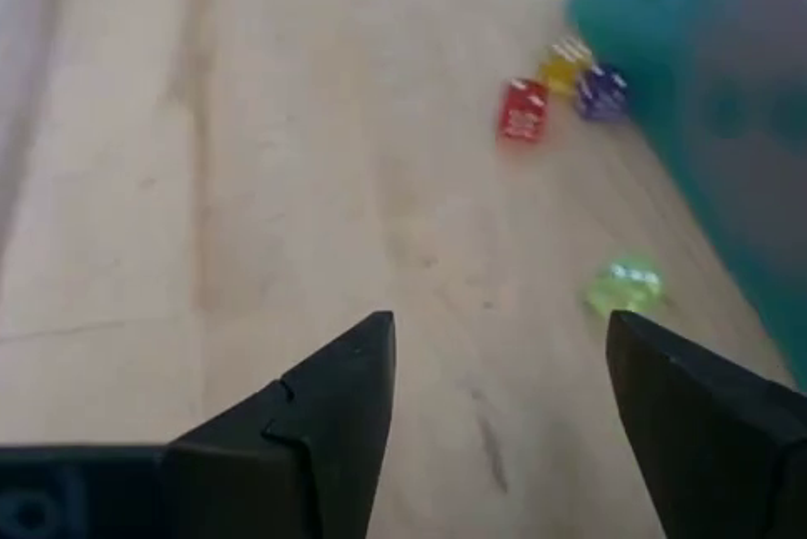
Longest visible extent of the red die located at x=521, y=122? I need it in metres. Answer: ~0.021m
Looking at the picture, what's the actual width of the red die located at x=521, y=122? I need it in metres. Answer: ~0.013m
